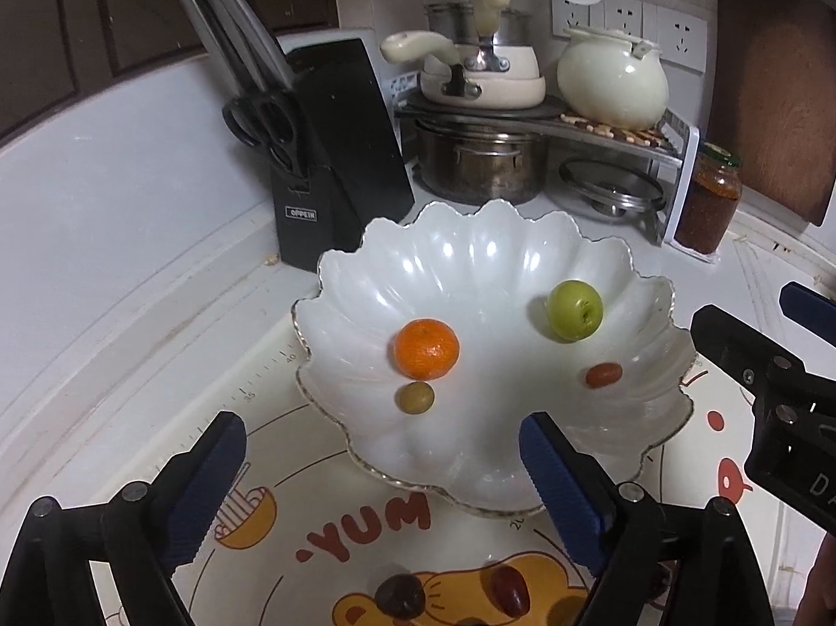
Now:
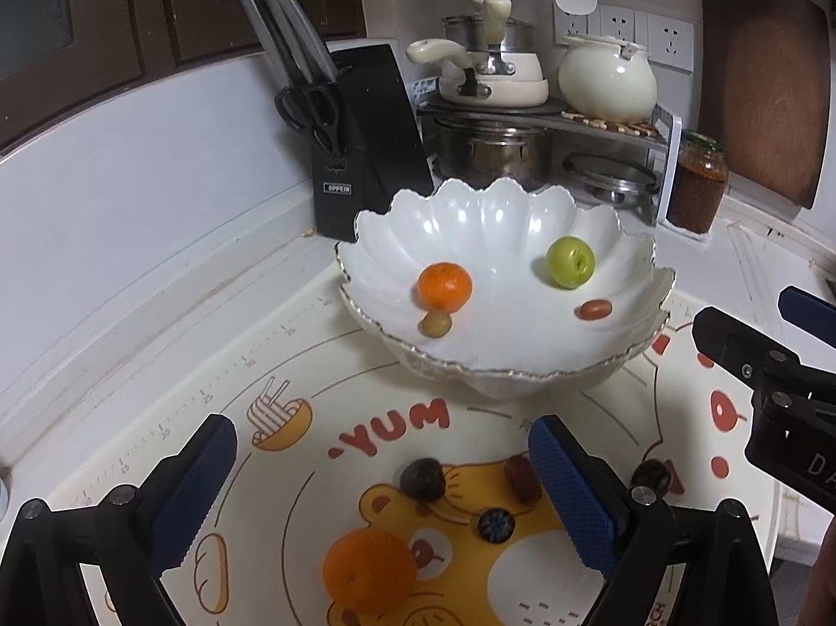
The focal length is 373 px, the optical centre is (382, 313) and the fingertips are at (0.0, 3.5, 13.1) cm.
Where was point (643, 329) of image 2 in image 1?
[658, 405]
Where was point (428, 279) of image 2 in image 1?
[407, 343]
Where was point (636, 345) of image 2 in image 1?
[648, 425]
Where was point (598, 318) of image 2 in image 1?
[606, 384]
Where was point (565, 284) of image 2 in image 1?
[568, 338]
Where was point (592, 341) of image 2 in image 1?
[598, 414]
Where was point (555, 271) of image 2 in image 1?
[558, 323]
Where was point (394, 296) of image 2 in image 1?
[366, 360]
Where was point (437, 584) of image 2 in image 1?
out of view
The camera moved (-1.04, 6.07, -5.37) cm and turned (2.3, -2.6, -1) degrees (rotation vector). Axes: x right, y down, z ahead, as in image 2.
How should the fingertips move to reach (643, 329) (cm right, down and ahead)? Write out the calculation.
In image 1: (658, 405)
Lens distortion: too large to triangulate
Estimated depth ≈ 21.9 cm
Right of the camera ≈ 18.7 cm
Down from the camera ≈ 1.1 cm
Offset = (right, down, depth) − fingertips = (18.7, 1.1, 21.9) − (0.0, 3.5, 13.1) = (18.7, -2.4, 8.8) cm
Between the fingers? no
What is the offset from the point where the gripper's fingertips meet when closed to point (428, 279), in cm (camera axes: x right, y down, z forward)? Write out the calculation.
In image 1: (407, 343)
Lens distortion: small
Without the rotation = (407, 343) rotated by (-2.3, 2.6, 1) degrees = (424, 359)
Disparity in y = 359 − 279 = 80 px
Pixels from centre = 359 − 313 = 46 px
Depth = (focal length × move down − pixels from centre × move ahead) ÷ disparity = (373 × 6.07 − 46 × (-5.37)) ÷ 80 = (2264.11 − (-247.02)) ÷ 80 = 2511.13 ÷ 80 = 31.4 cm
Right of the camera = (x − centre x) × depth ÷ focal length = (428 − 382) × 31.4 ÷ 373 = 3.9 cm
Down from the camera = (y − centre y) × depth ÷ focal length = (279 − 313) × 31.4 ÷ 373 = -2.9 cm
Offset = (right, down, depth) − fingertips = (3.9, -2.9, 31.4) − (0.0, 3.5, 13.1) = (3.9, -6.4, 18.3) cm
Between the fingers? no
